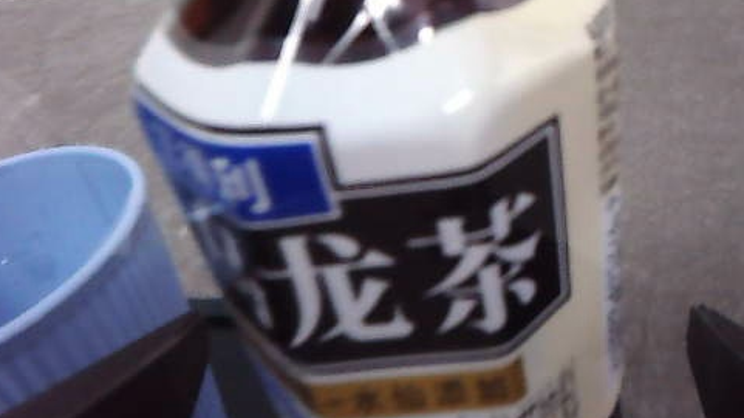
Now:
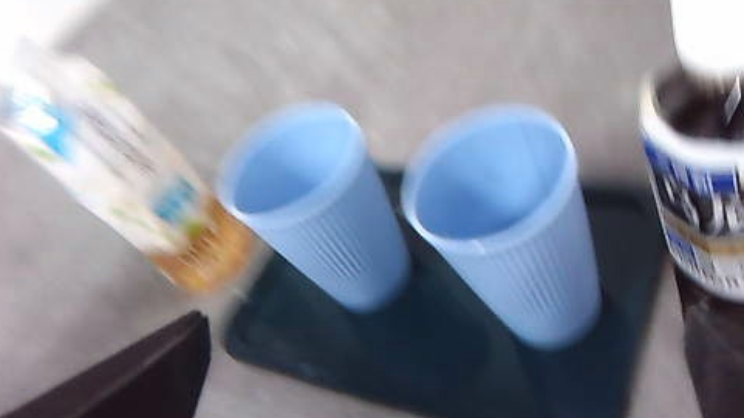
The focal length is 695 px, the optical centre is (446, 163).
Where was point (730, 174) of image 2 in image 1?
[309, 152]
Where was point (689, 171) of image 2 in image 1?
[207, 154]
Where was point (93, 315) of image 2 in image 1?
out of view
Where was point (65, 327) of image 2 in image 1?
out of view
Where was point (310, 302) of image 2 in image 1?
out of view
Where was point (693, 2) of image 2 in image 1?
out of view
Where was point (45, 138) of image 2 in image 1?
out of view
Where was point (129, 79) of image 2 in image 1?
out of view
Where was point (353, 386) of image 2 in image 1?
out of view
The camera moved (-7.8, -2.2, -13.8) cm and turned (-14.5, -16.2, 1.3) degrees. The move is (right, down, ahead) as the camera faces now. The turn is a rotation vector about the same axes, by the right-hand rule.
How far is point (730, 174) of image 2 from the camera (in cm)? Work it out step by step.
Same point in image 1: (309, 152)
Lens distortion: small
With the camera's turn undone = (309, 152) rotated by (14.5, 16.2, -1.3) degrees = (505, -27)
Parallax in x = 505 − 730 = -225 px
Pixels from centre = 505 − 446 = 59 px
Depth = (focal length × move right − pixels from centre × move ahead) / parallax = (695 × (-7.8) − 59 × (-13.8)) / (-225) = (-5421 − (-814.2)) / (-225) = -4606.8 / (-225) = 20.5 cm
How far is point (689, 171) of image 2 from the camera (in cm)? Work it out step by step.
Same point in image 1: (207, 154)
Lens distortion: small
With the camera's turn undone = (207, 154) rotated by (14.5, 16.2, -1.3) degrees = (407, -19)
Parallax in x = 407 − 689 = -282 px
Pixels from centre = 407 − 446 = -39 px
Depth = (focal length × move right − pixels from centre × move ahead) / parallax = (695 × (-7.8) − (-39) × (-13.8)) / (-282) = (-5421 − 538.2) / (-282) = -5959.2 / (-282) = 21.1 cm
